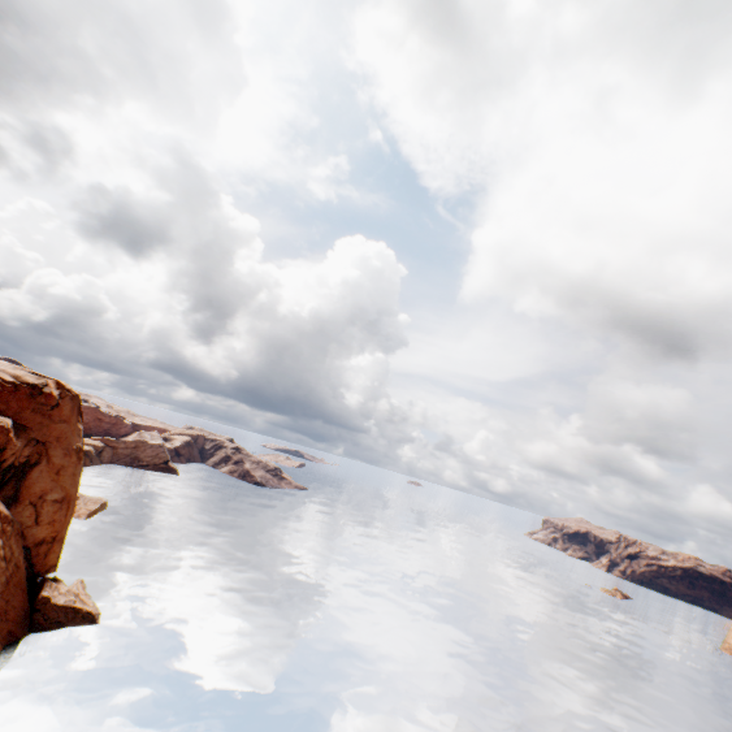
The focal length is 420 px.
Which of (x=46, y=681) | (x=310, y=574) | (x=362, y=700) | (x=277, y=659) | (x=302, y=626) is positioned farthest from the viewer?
(x=310, y=574)

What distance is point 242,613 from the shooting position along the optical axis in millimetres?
46641

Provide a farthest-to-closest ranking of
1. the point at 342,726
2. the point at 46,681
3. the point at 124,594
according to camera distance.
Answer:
the point at 124,594, the point at 342,726, the point at 46,681

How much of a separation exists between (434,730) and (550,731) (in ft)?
44.4

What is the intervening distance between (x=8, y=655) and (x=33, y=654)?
149 cm

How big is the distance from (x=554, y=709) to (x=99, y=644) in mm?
45678

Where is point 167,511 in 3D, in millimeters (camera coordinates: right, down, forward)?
(-36933, 27656, 78346)

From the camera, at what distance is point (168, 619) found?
4131 cm

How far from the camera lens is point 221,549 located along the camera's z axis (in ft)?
216

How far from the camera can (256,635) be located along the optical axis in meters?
42.8

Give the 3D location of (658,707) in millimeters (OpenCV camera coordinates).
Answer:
(37161, 43606, 50312)

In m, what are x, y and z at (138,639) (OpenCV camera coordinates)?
(-20.05, 24.40, 36.95)

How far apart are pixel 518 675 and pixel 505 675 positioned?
2.26 meters

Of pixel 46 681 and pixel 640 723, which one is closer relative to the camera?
pixel 46 681

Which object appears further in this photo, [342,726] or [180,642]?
[180,642]

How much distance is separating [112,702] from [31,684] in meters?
5.51

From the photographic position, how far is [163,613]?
4229cm

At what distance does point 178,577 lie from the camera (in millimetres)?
51419

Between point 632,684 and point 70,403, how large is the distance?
81.2 meters

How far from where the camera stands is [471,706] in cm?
3978

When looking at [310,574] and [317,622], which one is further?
[310,574]

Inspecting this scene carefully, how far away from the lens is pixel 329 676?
3869cm

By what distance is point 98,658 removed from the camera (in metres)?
33.1
